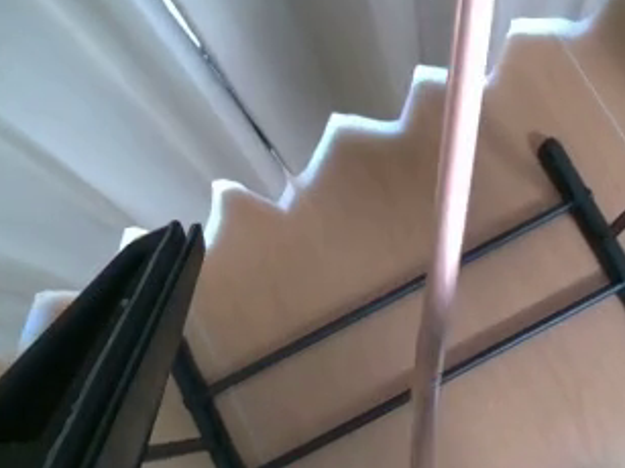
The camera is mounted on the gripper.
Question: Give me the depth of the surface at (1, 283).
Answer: The depth is 43.3 inches.

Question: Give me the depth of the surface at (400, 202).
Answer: The depth is 46.5 inches.

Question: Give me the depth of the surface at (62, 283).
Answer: The depth is 47.5 inches.

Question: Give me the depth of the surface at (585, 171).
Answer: The depth is 44.6 inches.

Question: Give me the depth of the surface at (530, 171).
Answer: The depth is 45.3 inches.

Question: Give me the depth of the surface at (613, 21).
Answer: The depth is 47.0 inches.

